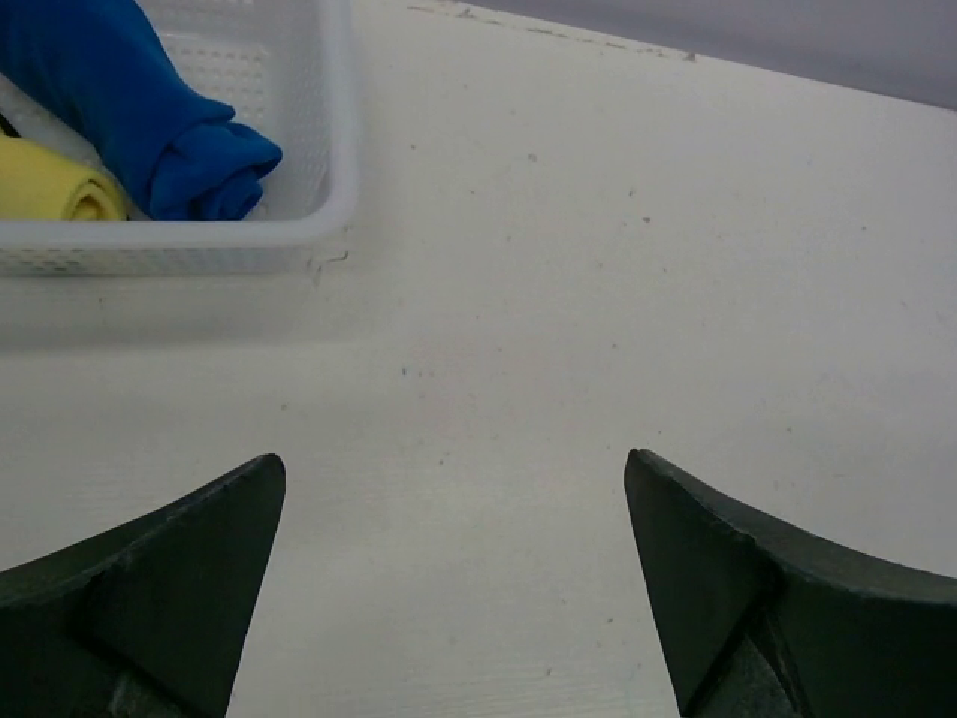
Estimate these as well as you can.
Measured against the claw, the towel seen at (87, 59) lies left.
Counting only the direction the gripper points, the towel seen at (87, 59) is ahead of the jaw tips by 24 centimeters.
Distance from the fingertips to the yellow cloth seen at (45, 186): 28 centimeters.
